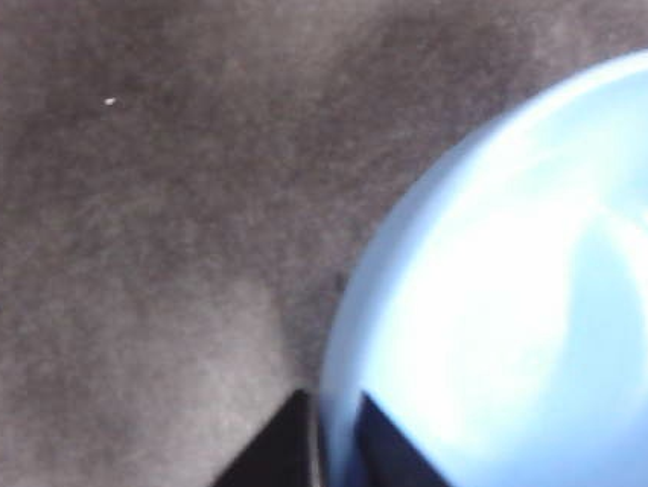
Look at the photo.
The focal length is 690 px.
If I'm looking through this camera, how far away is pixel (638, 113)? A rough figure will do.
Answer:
~13 centimeters
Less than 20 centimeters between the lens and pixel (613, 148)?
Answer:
Yes
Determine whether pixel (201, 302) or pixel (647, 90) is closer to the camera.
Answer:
Pixel (647, 90)
